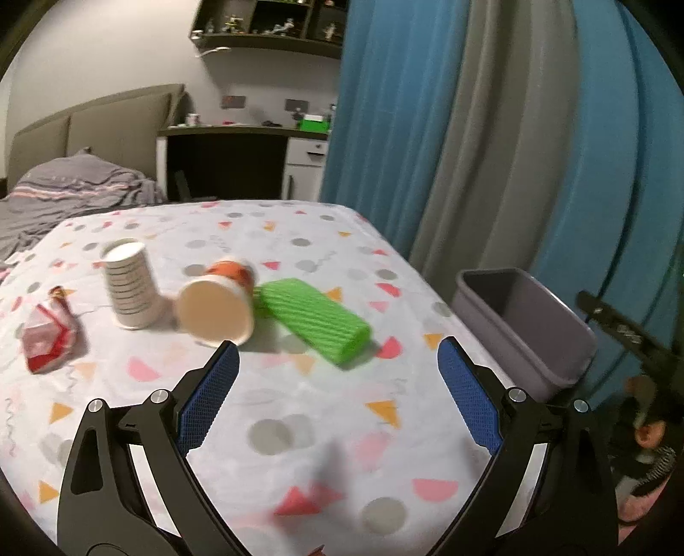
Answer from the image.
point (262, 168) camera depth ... 1.357 m
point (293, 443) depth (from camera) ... 0.157 m
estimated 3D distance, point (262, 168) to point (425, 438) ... 1.479 m
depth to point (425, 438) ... 0.175 m
